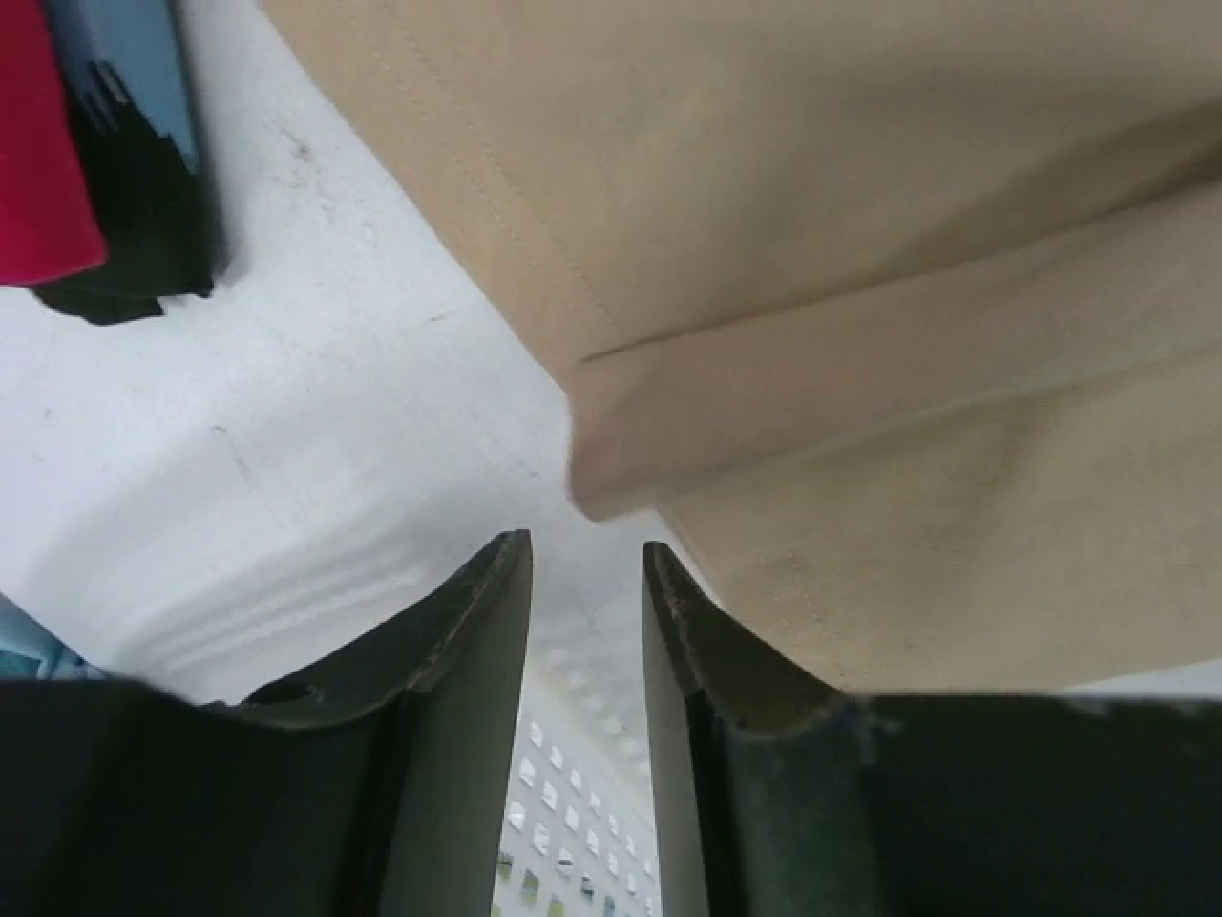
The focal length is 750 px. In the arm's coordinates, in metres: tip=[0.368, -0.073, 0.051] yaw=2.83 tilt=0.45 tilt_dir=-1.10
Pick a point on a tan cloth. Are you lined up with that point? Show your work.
Tan cloth: pixel (860, 272)
Going straight down, the gripper lands at: (605, 514)
Gap right in the picture ~ 0.042 m
Gap up in the picture ~ 0.050 m
Picture right, in the arm's axes = (cos(yaw), sin(yaw)) = (cos(2.83), sin(2.83)) = (-0.952, 0.307)
Picture up, in the arm's axes = (-sin(yaw), cos(yaw)) = (-0.307, -0.952)
Move = gap right * picture right + gap up * picture up = 0.042 * (-0.952, 0.307) + 0.050 * (-0.307, -0.952) = (-0.055, -0.035) m
Goal = tip + move = (0.368, -0.073) + (-0.055, -0.035) = (0.313, -0.108) m
Length of the move = sqrt((-0.055)**2 + (-0.035)**2) = 0.065 m
Lined up (within 0.02 m)? 0.065 >= 0.02, so no
